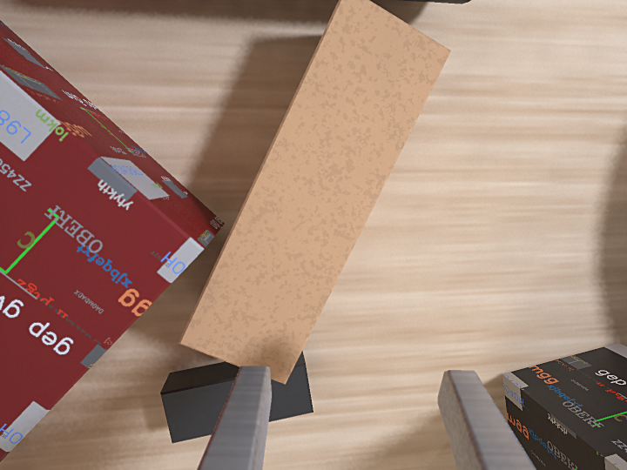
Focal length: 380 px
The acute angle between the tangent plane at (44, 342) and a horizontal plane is 0°.
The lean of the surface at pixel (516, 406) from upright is 0°.
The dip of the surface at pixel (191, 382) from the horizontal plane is 89°.
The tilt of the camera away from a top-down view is 11°.
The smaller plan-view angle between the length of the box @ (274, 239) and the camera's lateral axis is 64°.
